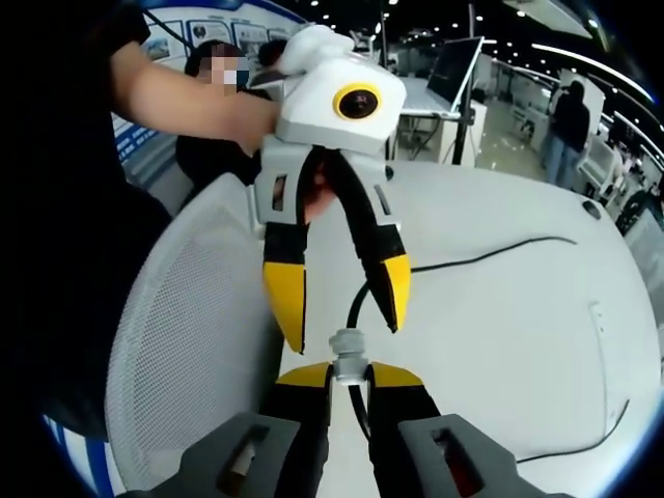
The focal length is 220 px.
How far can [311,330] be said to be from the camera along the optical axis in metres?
0.271

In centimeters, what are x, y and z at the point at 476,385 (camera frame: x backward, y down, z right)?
(-19.8, 15.7, 16.5)

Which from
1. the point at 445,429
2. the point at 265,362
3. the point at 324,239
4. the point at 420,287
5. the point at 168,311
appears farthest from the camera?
the point at 324,239

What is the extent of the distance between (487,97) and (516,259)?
5043mm

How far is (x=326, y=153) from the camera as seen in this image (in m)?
0.149

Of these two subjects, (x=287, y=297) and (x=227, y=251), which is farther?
(x=227, y=251)

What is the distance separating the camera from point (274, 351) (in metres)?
0.277

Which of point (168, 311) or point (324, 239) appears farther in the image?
point (324, 239)

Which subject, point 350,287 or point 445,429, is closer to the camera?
point 445,429

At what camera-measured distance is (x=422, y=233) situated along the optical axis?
1.183ft

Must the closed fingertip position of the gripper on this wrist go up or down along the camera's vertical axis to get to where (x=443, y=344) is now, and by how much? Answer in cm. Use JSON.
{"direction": "down", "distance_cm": 4.8}

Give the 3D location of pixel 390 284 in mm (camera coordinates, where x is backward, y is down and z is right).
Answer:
(-133, 17, 30)

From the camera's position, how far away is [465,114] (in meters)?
0.479

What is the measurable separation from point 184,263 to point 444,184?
0.524 metres

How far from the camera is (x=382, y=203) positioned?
14.6cm

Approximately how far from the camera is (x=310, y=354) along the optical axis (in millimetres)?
250

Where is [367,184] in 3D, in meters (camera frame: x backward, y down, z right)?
(-0.145, -0.051, 0.018)

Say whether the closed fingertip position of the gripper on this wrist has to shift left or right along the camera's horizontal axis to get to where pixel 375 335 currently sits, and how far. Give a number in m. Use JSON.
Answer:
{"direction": "right", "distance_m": 0.037}

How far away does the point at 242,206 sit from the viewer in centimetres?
29.7

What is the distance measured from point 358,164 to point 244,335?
0.254 m

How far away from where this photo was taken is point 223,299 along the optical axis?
0.846ft

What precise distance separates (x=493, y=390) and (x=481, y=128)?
2029 mm

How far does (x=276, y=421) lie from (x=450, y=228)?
394 mm

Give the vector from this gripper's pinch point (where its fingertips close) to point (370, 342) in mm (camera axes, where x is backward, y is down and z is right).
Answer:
(-129, 43, 31)

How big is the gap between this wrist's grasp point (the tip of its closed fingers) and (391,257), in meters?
0.068

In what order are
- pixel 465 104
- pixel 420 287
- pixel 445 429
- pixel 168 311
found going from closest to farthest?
pixel 445 429, pixel 168 311, pixel 420 287, pixel 465 104

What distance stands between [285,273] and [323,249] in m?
0.246
